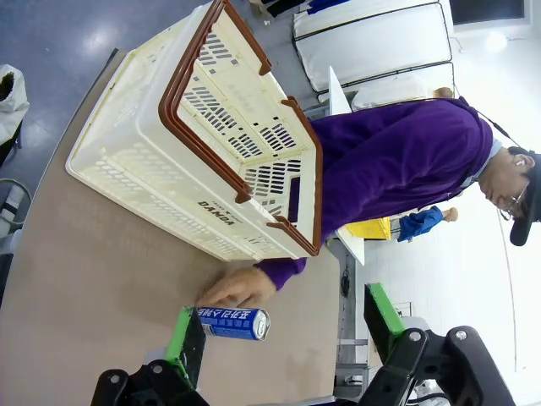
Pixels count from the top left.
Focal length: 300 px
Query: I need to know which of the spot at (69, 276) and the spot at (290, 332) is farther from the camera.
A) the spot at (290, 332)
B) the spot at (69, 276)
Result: A
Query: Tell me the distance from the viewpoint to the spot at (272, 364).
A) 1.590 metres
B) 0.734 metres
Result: B
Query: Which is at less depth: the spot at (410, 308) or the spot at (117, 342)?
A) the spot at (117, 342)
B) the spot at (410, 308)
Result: A
